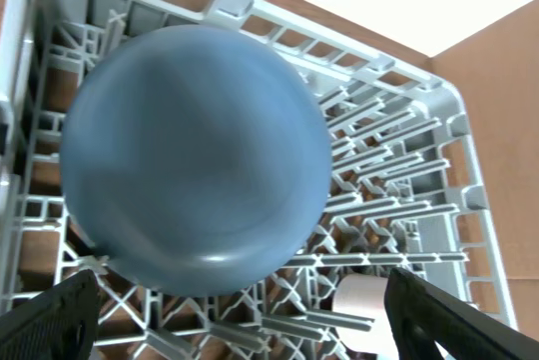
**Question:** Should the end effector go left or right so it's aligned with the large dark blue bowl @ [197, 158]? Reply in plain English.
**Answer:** In the photo, the large dark blue bowl @ [197, 158] is found to the left of the gripper.

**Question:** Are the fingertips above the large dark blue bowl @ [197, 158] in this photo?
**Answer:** No.

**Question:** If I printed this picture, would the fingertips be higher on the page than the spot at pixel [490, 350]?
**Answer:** Yes.

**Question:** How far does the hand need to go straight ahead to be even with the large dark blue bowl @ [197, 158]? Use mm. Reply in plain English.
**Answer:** Looking down the gripper's axis, the fingertips are behind the large dark blue bowl @ [197, 158] by 114 millimeters.

